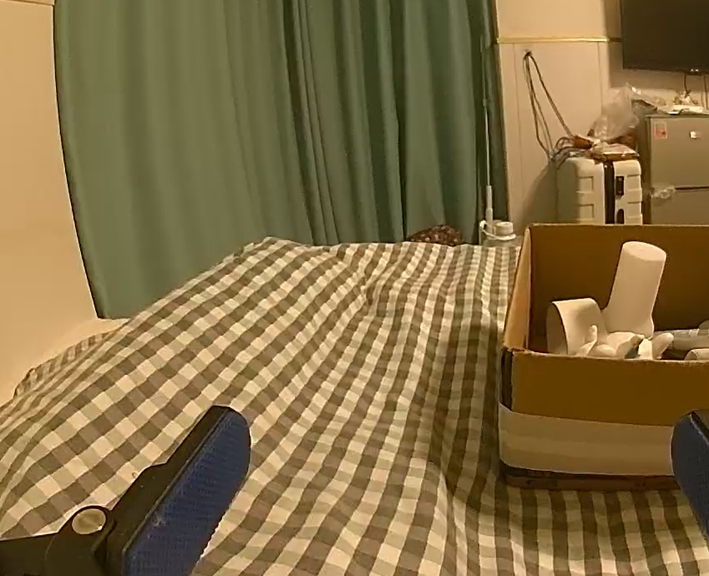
> Which is closer to where the photo was taken from, point <478, 207> or point <559, 328>? Answer in a sentence.
Point <559, 328> is in front.
> If you measured from the camera, would point <507, 146> or point <179, 168> be closer? Tell me briefly.
point <179, 168>
> the depth at point <348, 13>? Roughly is fine. Tell me briefly.
Looks like 2.05 meters.
> How much distance separates the camera from point <245, 502>? Roughly is fine. Answer in a sentence.
Its depth is about 0.22 meters.
> Tell me the distance from the camera to point <100, 482>. Roughly is fine. Tell me briefly.
0.20 meters, roughly.
